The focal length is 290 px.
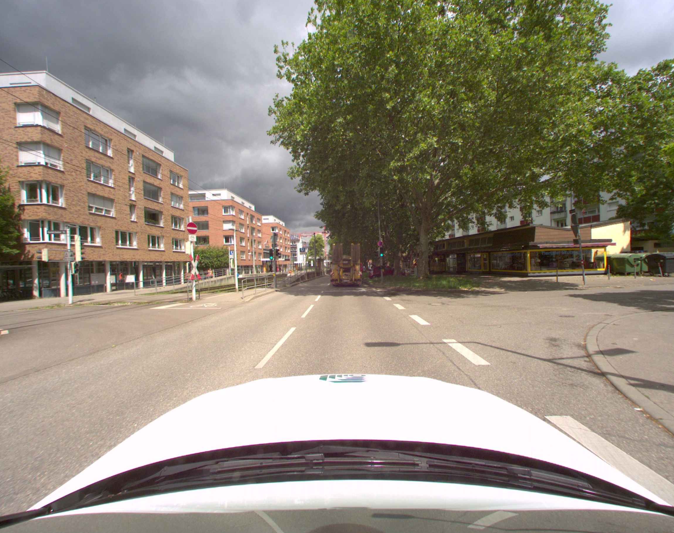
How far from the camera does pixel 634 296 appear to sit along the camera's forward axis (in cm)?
1082

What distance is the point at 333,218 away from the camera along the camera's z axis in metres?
28.5

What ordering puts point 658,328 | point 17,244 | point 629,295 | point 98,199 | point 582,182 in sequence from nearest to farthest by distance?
1. point 658,328
2. point 629,295
3. point 582,182
4. point 17,244
5. point 98,199

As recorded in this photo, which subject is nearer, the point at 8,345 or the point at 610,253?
the point at 8,345

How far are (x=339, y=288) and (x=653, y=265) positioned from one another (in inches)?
803

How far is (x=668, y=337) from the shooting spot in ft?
17.0

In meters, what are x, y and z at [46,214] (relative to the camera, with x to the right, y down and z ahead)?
(-21.03, -3.71, 20.73)

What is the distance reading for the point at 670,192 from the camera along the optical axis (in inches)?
855

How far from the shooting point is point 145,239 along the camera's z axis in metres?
30.6

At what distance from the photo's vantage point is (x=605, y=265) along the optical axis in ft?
67.6

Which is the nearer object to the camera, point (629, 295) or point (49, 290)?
point (629, 295)

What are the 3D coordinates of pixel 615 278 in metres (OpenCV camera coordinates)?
(17.60, 0.72, 17.95)

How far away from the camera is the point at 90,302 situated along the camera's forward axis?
15497 millimetres

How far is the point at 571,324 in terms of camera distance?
6783mm

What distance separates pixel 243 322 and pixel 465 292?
39.9 feet

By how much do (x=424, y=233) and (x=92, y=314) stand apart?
19326 millimetres

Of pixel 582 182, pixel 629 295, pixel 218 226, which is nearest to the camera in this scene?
pixel 629 295

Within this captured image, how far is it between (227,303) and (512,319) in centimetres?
1103

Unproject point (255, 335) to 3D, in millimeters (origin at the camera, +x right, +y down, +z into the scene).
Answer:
(-1897, 1582, 6640)

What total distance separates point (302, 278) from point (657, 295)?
27397mm

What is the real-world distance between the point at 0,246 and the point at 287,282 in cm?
1898

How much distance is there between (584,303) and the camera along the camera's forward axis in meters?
9.75

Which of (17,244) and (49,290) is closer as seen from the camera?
(17,244)
